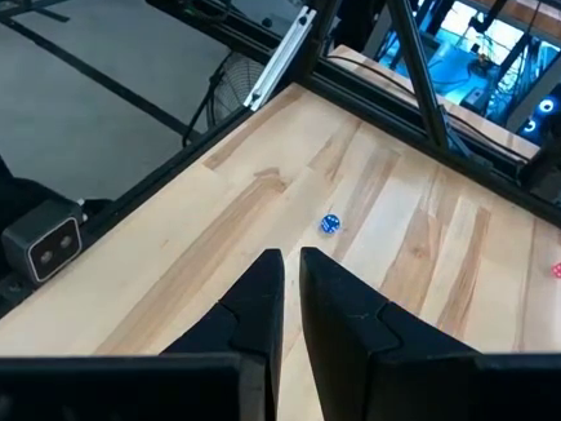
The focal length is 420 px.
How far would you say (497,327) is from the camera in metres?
0.419

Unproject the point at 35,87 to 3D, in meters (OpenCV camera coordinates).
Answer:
(-1.035, -0.520, 1.699)

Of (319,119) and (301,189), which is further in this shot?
(319,119)

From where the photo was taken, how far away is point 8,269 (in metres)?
0.309

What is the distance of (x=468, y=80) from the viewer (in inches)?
90.82

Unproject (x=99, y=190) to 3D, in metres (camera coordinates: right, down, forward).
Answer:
(-0.641, -0.071, 1.456)

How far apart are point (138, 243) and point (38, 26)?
2.152 meters

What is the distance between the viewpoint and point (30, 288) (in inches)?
12.13

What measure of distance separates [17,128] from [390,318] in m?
1.811

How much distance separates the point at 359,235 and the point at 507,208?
9.34 inches

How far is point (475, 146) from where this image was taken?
1.949 feet

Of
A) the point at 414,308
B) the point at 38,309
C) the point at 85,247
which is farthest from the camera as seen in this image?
the point at 414,308

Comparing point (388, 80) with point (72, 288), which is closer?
point (72, 288)

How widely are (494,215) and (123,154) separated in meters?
1.396

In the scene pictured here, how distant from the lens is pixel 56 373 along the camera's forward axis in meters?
0.033

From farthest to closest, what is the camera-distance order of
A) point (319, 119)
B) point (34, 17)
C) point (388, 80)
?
point (34, 17), point (388, 80), point (319, 119)

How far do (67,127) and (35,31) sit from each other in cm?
73.3

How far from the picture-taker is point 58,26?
202.7 cm

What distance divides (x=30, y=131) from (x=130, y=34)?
90.8cm

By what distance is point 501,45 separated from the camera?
227.3 cm

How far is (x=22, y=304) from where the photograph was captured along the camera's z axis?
30.2 centimetres

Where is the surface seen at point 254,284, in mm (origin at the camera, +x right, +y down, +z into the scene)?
(-5, 15, 83)

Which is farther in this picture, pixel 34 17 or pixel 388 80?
pixel 34 17
